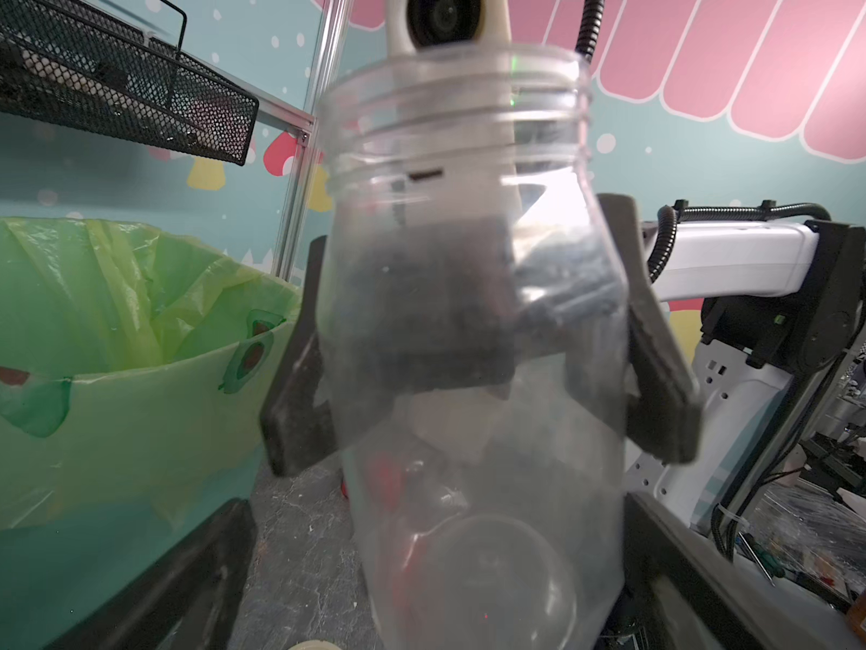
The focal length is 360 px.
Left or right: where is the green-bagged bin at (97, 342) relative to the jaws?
left
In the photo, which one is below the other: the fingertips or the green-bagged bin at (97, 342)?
the fingertips
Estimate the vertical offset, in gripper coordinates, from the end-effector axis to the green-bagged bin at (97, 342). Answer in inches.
2.4 inches down
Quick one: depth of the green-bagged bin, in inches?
11.4 inches
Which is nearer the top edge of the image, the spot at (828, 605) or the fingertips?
the fingertips
